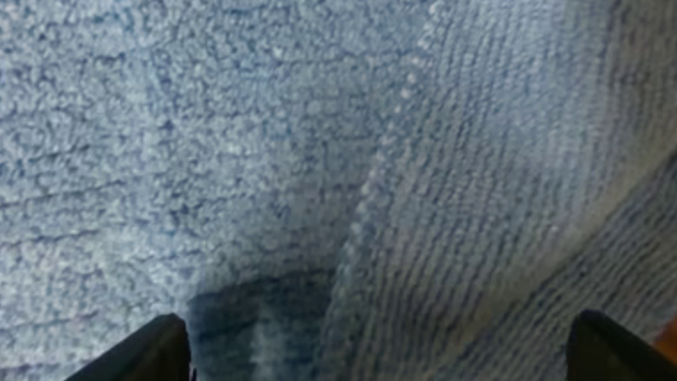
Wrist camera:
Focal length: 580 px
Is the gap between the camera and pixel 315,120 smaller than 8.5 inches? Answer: Yep.
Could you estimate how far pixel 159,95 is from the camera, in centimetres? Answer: 10 centimetres from the camera.
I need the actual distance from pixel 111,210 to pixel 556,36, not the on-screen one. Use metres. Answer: ~0.08 metres
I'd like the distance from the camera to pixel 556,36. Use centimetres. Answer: I'd say 9 centimetres.
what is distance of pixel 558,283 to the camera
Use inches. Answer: It's roughly 4 inches from the lens.
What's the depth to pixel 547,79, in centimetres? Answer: The camera is 9 centimetres from pixel 547,79.
